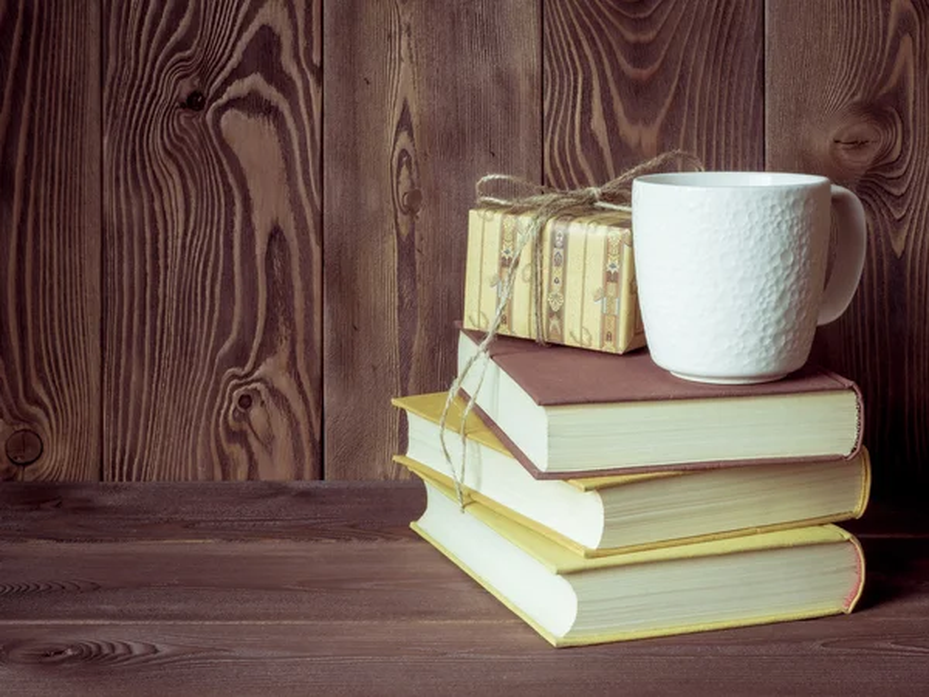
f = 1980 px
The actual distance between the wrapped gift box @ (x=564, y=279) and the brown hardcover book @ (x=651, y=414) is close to 11.1 cm.
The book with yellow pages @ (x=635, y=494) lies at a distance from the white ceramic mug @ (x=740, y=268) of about 10.7 cm.
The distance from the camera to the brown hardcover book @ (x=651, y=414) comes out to 84.1 cm.
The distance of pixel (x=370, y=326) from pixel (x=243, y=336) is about 6.8 cm.
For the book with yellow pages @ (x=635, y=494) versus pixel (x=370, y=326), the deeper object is pixel (x=370, y=326).
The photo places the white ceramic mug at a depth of 84.6 cm.
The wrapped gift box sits 92.8 cm from the camera.
